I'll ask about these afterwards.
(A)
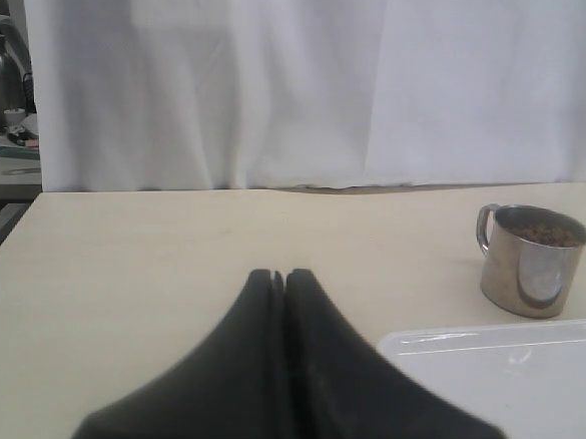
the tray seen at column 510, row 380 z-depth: 0.39 meters
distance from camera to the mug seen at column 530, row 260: 0.45 meters
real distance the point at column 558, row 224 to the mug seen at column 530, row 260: 0.07 meters
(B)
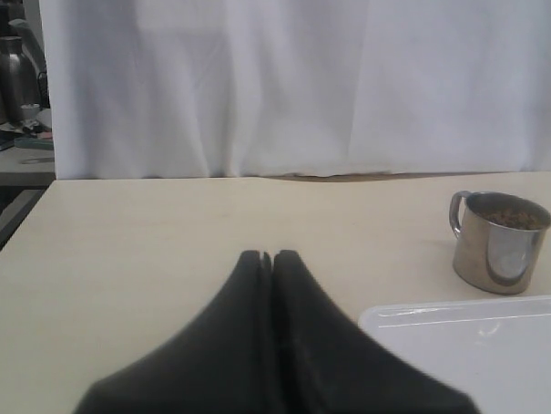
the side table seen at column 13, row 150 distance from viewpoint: 0.85 meters
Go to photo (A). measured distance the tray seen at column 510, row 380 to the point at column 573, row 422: 0.05 meters
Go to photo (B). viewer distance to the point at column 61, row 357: 0.38 meters
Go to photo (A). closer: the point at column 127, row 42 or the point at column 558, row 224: the point at column 558, row 224
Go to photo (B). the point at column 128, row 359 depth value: 0.38 meters
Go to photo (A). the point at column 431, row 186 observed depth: 0.73 meters
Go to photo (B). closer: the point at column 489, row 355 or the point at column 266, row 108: the point at column 489, row 355
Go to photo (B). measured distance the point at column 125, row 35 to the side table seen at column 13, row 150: 0.42 meters
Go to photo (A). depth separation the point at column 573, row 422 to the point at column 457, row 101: 0.30 meters
